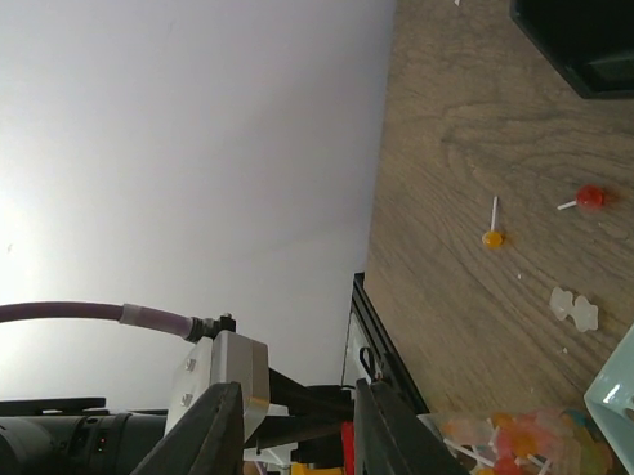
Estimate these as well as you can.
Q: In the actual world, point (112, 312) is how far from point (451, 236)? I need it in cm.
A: 35.9 centimetres
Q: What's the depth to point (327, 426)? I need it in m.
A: 0.316 metres
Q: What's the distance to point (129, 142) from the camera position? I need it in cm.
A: 71.9 centimetres
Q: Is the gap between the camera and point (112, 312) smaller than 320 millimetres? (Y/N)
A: Y
